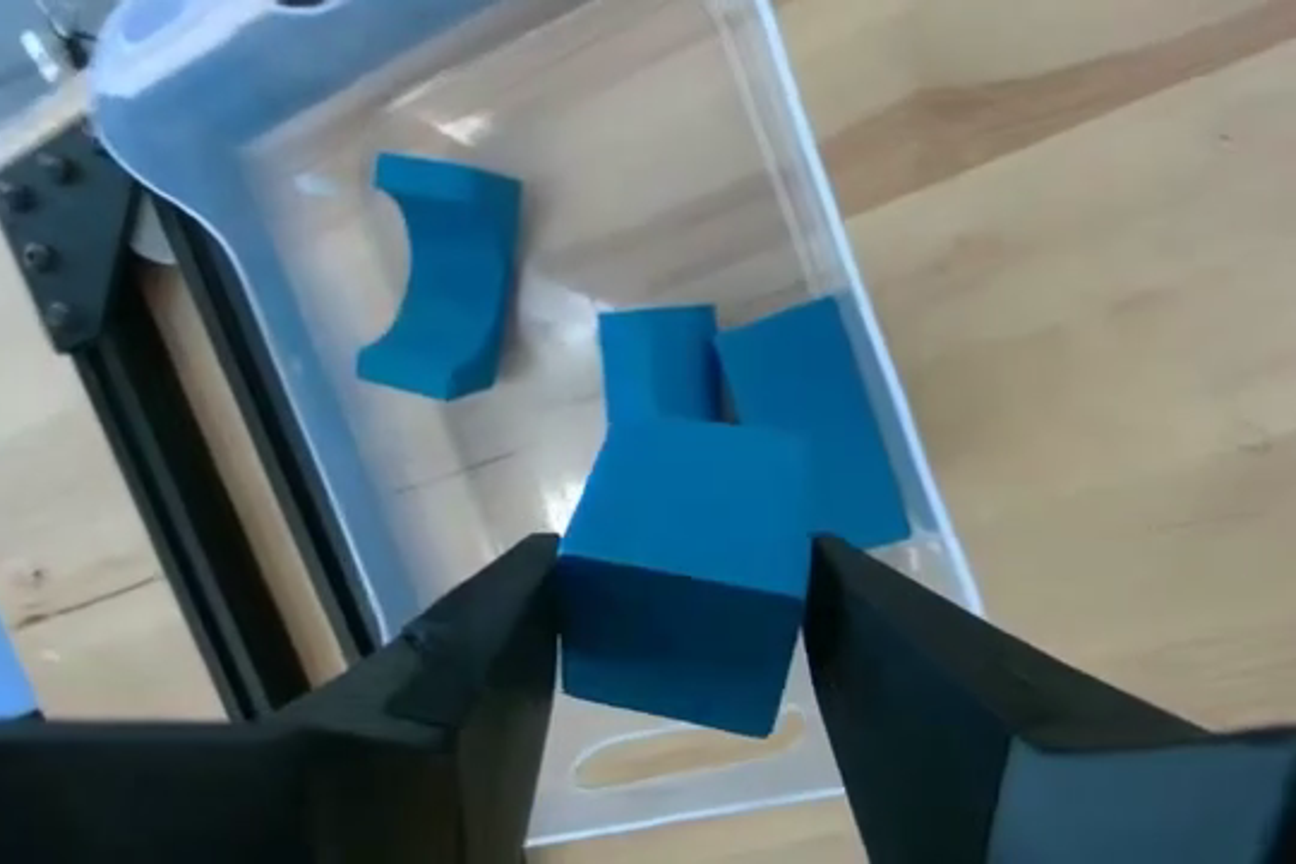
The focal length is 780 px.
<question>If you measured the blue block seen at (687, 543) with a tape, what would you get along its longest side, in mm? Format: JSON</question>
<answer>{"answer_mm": 40}</answer>
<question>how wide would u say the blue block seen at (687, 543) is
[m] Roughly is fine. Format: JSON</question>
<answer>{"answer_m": 0.03}</answer>
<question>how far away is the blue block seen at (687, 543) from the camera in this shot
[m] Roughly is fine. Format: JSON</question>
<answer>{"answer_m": 0.09}</answer>
